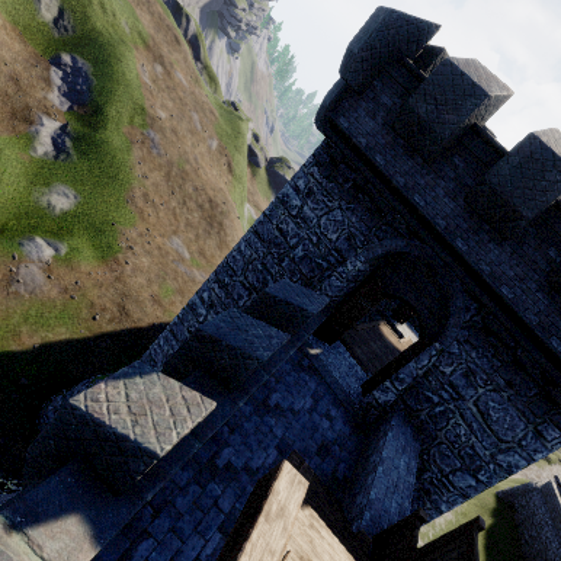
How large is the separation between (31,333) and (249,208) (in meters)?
36.1

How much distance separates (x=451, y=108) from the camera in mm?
10717

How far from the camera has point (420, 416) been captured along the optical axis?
12.0m

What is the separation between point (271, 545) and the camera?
2986mm

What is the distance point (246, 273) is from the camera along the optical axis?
14.8m

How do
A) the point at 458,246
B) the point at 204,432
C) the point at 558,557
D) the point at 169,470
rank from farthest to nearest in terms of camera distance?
the point at 558,557 > the point at 458,246 > the point at 204,432 > the point at 169,470

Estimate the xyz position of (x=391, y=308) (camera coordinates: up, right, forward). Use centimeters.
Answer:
(-134, 501, 2113)

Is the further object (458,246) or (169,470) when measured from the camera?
(458,246)

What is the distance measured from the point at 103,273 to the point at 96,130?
1332 centimetres

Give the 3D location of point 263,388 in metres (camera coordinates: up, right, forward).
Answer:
(-2.54, -0.40, 10.65)

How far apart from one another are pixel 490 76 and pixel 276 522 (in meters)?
11.3

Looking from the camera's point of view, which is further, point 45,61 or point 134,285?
point 45,61

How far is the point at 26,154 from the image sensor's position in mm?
29174

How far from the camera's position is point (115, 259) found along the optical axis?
88.8ft

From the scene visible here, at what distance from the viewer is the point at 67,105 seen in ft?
111

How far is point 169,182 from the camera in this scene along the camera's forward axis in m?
35.8

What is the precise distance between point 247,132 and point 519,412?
47.0 meters

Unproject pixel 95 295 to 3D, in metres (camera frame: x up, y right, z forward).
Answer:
(-0.85, -9.68, 24.03)

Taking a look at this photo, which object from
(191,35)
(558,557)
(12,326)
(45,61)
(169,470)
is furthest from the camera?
(191,35)

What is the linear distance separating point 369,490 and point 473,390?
13.3 feet

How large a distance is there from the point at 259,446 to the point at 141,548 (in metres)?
3.39

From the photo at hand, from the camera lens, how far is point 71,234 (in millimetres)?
26906

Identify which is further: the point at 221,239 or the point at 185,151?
the point at 185,151
